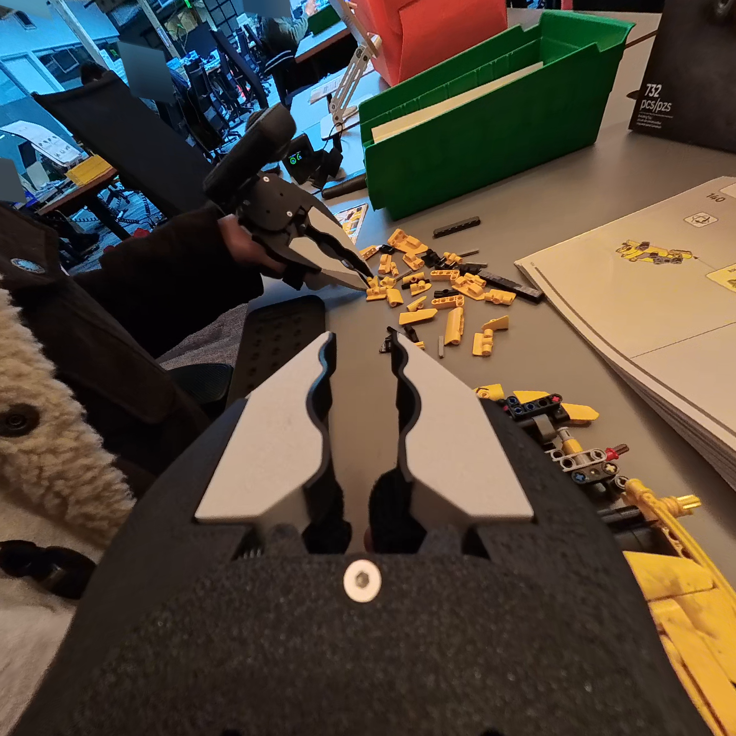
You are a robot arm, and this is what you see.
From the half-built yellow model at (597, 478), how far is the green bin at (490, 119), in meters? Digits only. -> 0.386
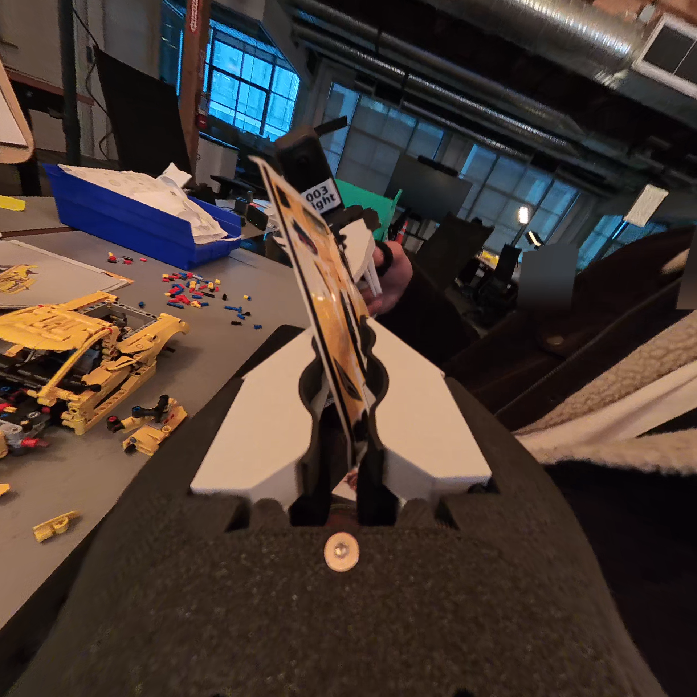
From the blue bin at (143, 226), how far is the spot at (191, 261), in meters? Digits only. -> 0.099
